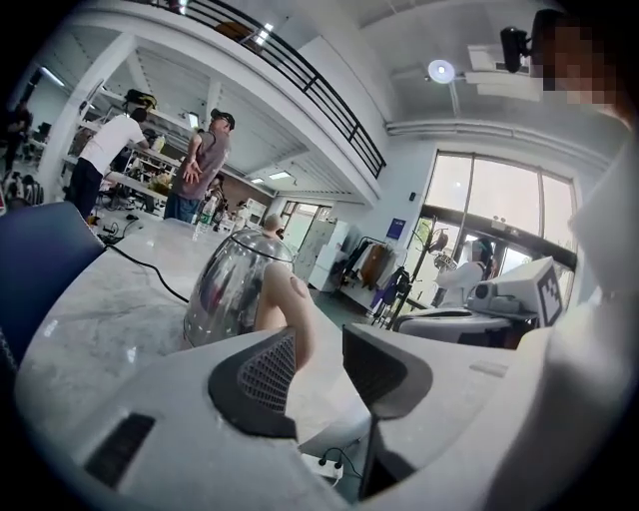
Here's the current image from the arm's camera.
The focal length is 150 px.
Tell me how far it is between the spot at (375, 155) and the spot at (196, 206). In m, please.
about 3.865 meters
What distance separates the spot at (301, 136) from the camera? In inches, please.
about 76.6 inches
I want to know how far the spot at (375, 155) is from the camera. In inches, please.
about 128.3 inches
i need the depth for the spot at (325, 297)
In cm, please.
about 314.7 centimeters
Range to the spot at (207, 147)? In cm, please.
about 85.8 centimeters
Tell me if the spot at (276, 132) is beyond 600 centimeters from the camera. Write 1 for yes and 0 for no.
0
